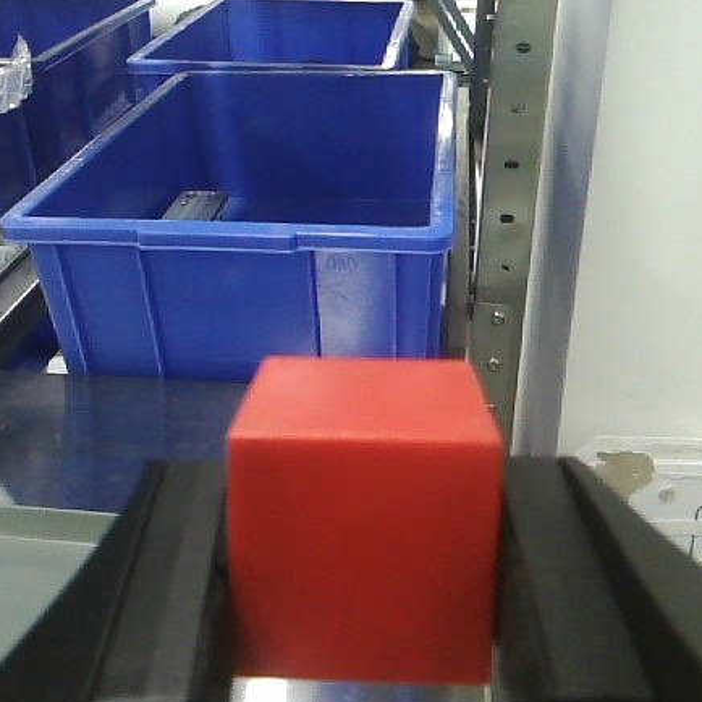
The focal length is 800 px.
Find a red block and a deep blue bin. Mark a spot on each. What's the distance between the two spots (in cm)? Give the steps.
Red block: at (366, 461), depth ≈ 9.0 cm
Deep blue bin: at (248, 33), depth ≈ 141.3 cm
Gap in the image plane ≈ 52.4 cm
Depth gap = 141.3 - 9.0 = 132.3 cm
Distance = sqrt(gap in the image plane^2 + depth gap^2) = sqrt(52.4^2 + 132.3^2) = 142.3 cm
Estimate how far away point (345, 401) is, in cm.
9.7
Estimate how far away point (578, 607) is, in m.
0.080
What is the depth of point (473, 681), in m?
0.103
